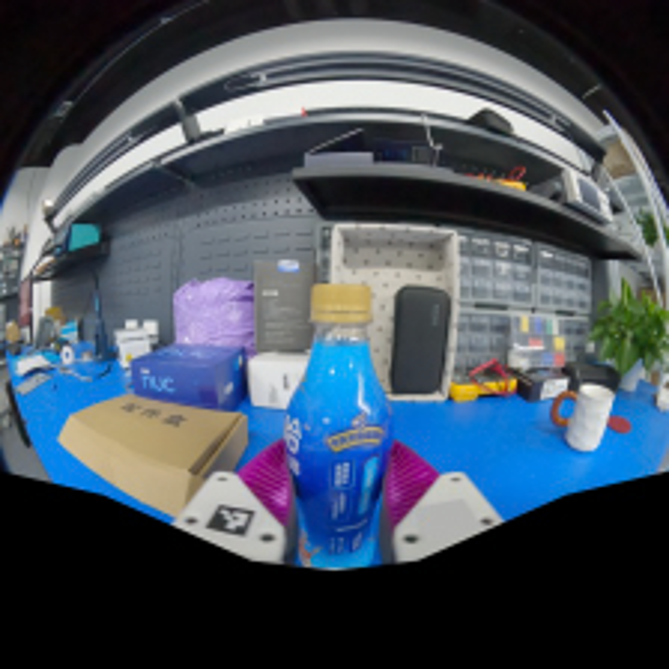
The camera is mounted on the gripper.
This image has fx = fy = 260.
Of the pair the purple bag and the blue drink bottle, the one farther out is the purple bag.
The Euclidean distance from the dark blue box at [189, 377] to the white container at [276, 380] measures 16 cm.
